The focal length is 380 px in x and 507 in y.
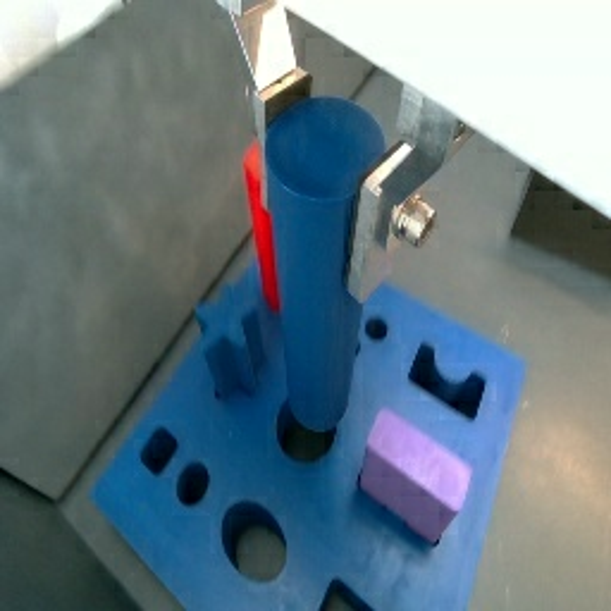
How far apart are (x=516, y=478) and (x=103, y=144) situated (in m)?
0.408

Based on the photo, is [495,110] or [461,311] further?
[461,311]

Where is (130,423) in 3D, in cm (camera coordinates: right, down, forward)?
(-14.9, 7.7, 33.0)

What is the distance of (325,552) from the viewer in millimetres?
227

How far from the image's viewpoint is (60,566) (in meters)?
0.246

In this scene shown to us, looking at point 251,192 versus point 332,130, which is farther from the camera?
point 251,192

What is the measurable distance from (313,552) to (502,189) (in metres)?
0.383

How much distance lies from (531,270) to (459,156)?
0.153m

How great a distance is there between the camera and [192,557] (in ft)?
0.755

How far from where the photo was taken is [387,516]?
23.4 cm

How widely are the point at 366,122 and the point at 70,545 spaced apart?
295 millimetres

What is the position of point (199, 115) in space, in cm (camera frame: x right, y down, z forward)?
(-10.5, -15.3, 39.4)

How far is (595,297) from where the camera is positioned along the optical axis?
362 mm

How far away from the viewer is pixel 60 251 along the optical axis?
309 millimetres

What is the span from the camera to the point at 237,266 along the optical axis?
410 millimetres

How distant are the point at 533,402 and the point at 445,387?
3.78 inches

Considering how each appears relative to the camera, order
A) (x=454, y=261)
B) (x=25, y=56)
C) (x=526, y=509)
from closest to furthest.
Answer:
1. (x=526, y=509)
2. (x=454, y=261)
3. (x=25, y=56)

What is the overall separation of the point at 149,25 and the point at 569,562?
49.5 cm

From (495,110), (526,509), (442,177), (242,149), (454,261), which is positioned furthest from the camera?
(442,177)

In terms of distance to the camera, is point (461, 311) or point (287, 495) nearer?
point (287, 495)

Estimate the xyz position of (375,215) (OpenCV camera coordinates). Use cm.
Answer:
(2.4, -2.1, 11.4)

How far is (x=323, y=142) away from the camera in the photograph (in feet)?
0.438

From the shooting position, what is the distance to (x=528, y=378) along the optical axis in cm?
32.6
